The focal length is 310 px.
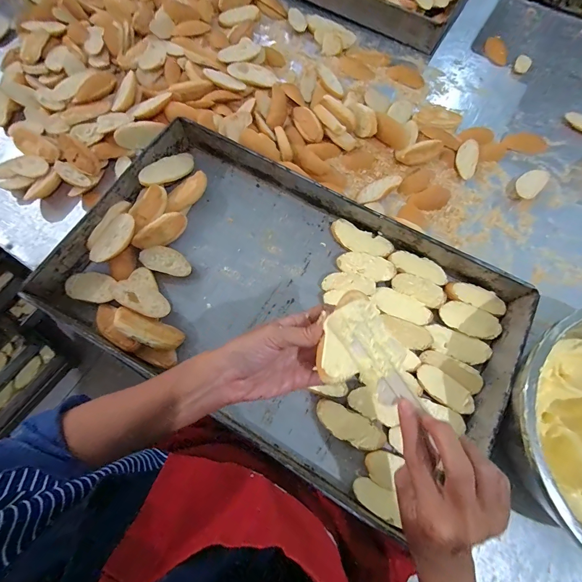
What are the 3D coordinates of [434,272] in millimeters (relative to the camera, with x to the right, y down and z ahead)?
(224, -28, 486)

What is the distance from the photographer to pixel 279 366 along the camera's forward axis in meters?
0.30

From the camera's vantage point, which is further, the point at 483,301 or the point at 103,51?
the point at 103,51

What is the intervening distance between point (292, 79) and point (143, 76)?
0.28 metres

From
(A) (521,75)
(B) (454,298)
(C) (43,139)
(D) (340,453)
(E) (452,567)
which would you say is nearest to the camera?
(E) (452,567)

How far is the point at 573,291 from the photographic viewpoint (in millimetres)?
492

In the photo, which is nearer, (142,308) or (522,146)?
(142,308)

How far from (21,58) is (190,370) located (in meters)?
0.74

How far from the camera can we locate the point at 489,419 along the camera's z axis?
380 mm

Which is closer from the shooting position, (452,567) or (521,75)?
(452,567)

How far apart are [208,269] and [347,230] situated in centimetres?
23.0

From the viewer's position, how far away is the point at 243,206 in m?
0.54

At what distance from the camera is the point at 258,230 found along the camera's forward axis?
0.53 meters

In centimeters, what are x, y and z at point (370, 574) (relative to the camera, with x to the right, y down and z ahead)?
(9.3, 33.0, 36.3)

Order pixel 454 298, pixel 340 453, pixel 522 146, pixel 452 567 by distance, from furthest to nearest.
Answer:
pixel 522 146 → pixel 454 298 → pixel 340 453 → pixel 452 567

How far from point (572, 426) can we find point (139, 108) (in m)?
0.81

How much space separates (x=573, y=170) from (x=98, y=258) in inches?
32.53

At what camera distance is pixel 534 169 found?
22.47 inches

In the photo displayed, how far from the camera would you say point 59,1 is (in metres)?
0.64

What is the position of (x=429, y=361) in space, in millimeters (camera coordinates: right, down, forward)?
(198, 100, 444)

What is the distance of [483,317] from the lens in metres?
0.46

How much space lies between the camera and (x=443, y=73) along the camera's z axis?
0.66 meters

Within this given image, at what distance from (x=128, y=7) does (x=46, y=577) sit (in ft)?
3.03
